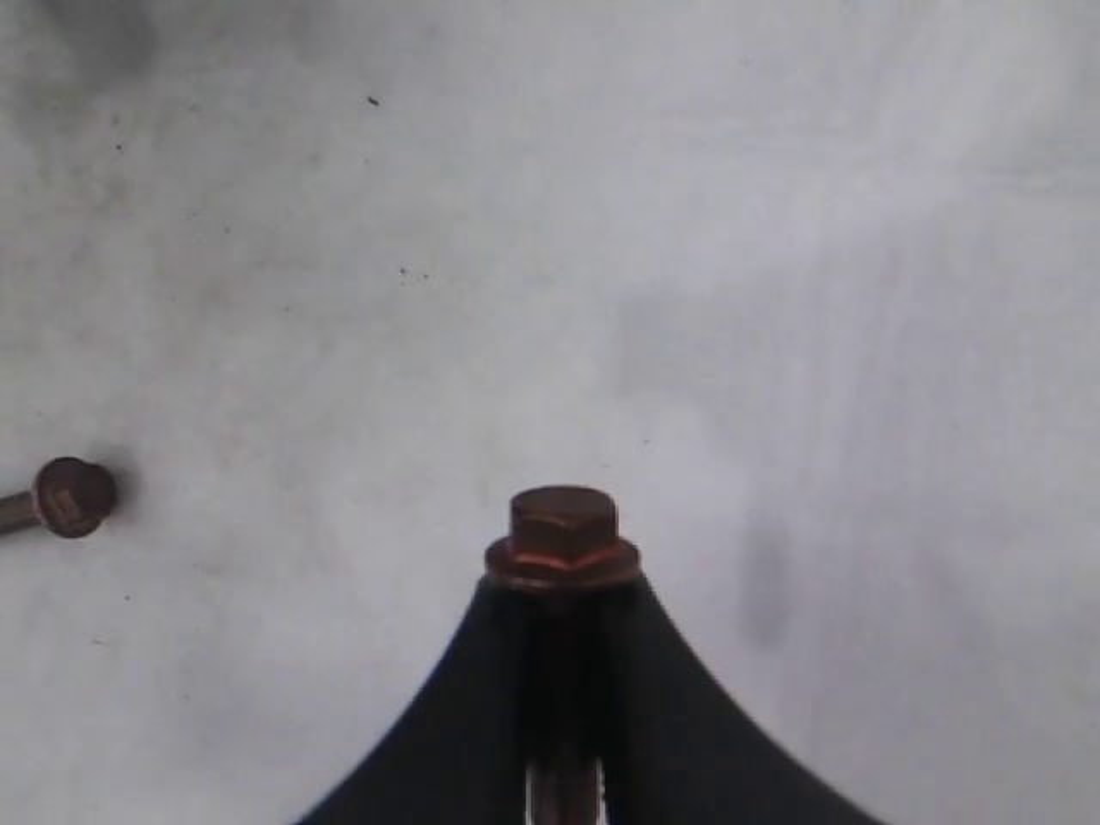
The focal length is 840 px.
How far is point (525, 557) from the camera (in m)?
0.104
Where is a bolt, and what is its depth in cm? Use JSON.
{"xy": [71, 497], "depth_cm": 21.0}
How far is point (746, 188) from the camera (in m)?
0.197
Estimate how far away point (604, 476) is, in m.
0.205
